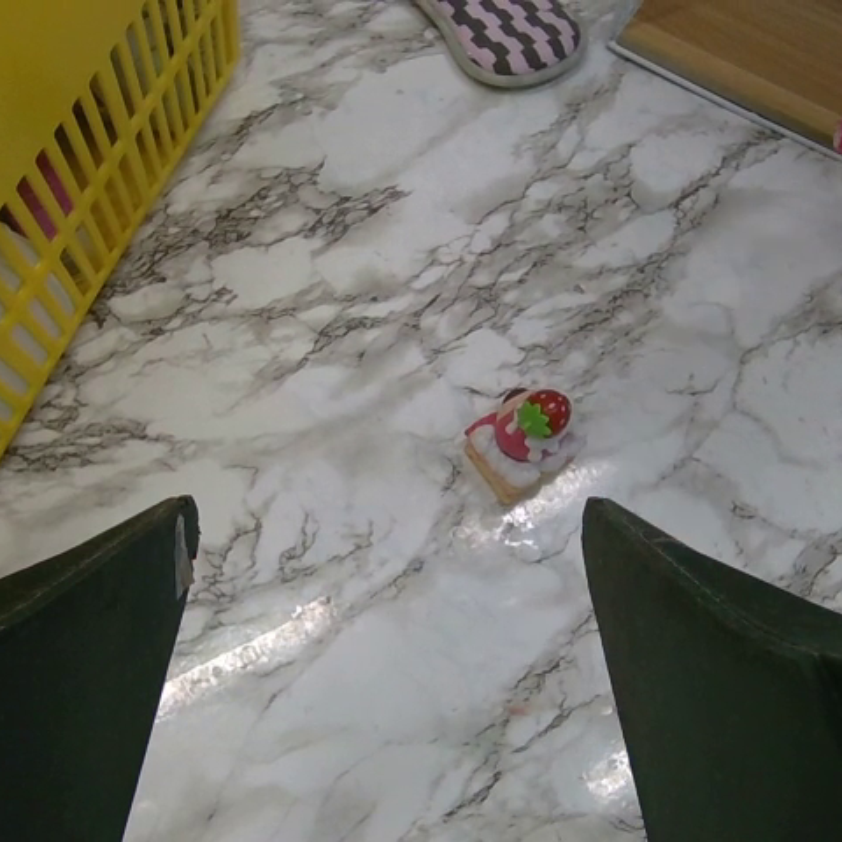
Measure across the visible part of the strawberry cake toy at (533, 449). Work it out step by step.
Real size ≈ 4.3 cm
Edges: (500, 405), (552, 474)
Apparent size = sqrt((552 - 500)^2 + (474 - 405)^2) = 86 px
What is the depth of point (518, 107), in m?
0.45
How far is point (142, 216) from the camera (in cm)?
39.0
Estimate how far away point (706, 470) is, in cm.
36.3
